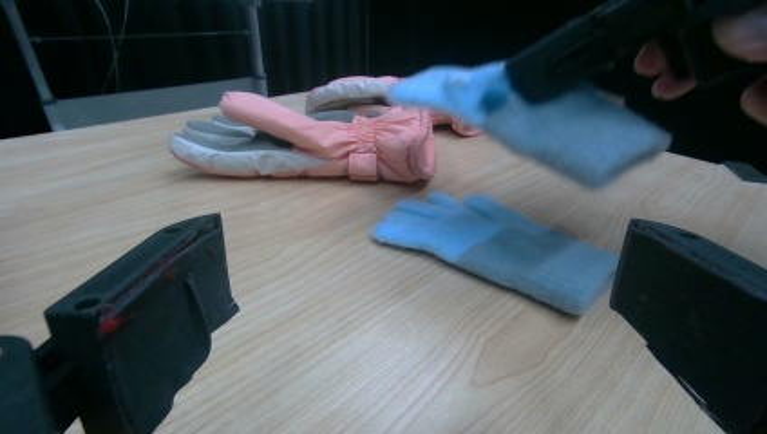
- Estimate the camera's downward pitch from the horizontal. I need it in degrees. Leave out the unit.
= 30
